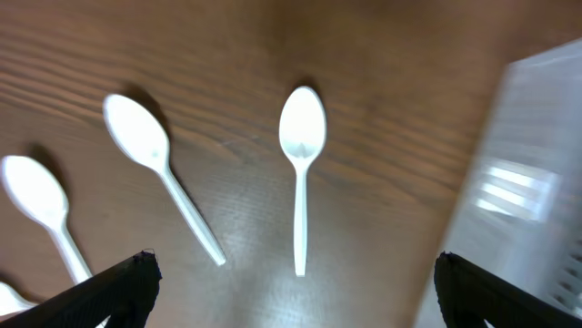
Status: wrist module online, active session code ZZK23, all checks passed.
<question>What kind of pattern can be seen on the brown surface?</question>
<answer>It has a streaky wood-grain pattern in darker and lighter browns.</answer>
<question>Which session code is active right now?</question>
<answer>The active session code is ZZK23.</answer>
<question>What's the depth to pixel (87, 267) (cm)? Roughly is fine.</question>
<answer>around 27 centimetres</answer>
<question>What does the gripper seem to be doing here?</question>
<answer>It seems to be getting ready to pick up one of the white spoons from the table.</answer>
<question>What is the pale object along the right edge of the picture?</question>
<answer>It is a white or light grey object with a smooth, shiny surface, possibly a bin or container.</answer>
